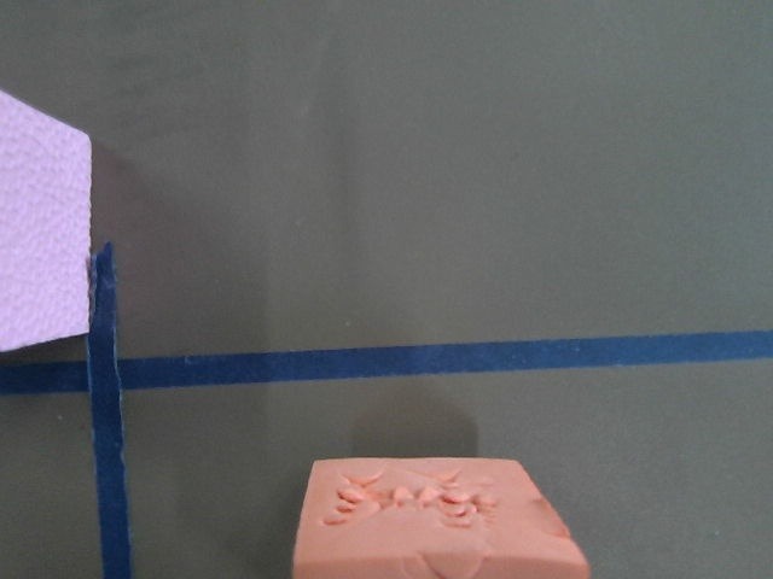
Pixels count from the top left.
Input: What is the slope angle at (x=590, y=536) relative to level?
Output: approximately 0 degrees
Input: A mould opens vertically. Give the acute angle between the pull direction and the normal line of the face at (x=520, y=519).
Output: approximately 85 degrees
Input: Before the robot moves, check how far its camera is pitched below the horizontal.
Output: approximately 86 degrees
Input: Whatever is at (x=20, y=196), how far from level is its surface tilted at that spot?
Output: approximately 88 degrees
